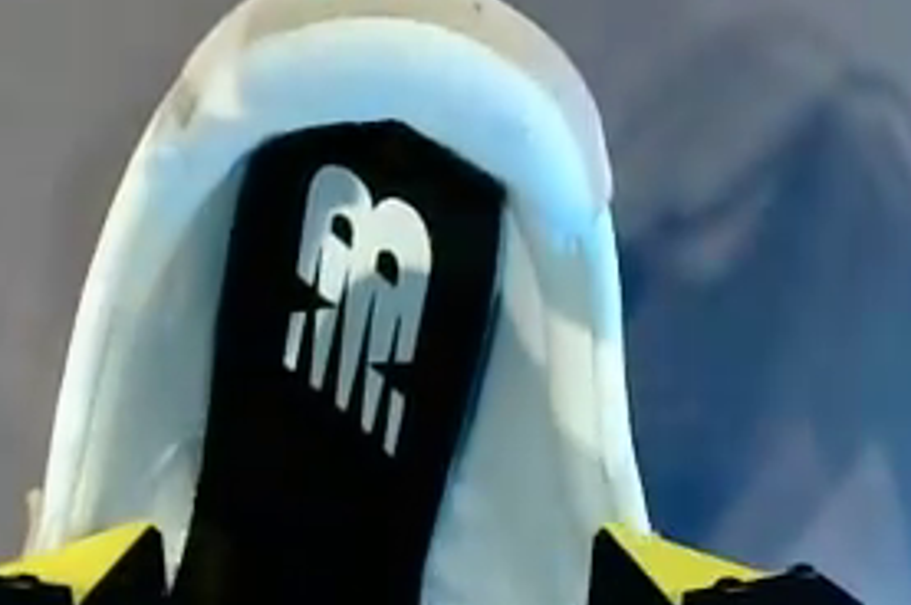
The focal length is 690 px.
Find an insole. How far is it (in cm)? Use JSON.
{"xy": [360, 261], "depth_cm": 14.3}
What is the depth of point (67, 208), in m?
0.176
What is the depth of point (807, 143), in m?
0.192
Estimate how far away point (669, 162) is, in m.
0.189
